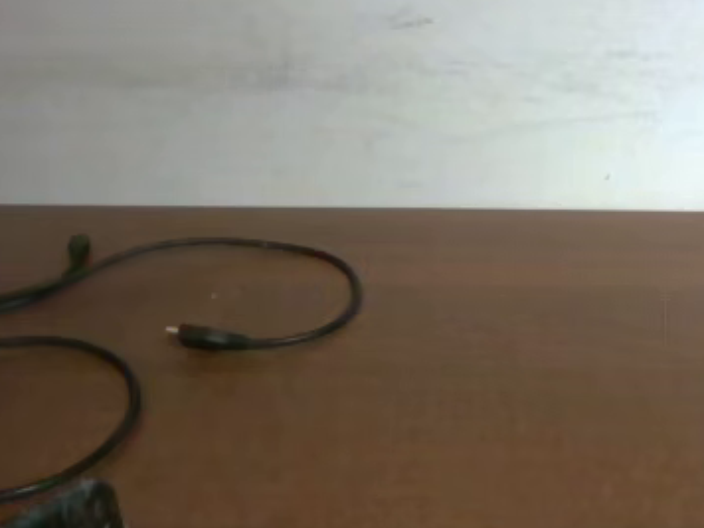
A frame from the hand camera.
Of the spot at 80,133 and the spot at 489,56, the shallower in depth is the spot at 489,56.
The estimated depth of the spot at 135,287 from the camera is 20 inches.
The distance separating the spot at 80,133 and the spot at 489,56 is roughly 15 inches.
The vector from the spot at 358,186 to the spot at 651,72 has a length of 11 inches.
